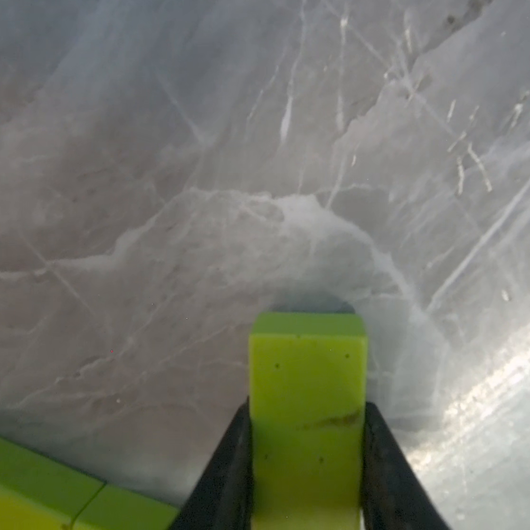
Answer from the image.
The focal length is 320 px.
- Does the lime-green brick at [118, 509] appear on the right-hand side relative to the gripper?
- Nope
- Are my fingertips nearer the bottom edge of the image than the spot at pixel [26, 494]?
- Nope.
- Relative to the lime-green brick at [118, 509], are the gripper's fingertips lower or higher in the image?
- The gripper's fingertips are higher in the image.
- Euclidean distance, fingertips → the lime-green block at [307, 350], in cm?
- My estimate: 2.9 centimetres.
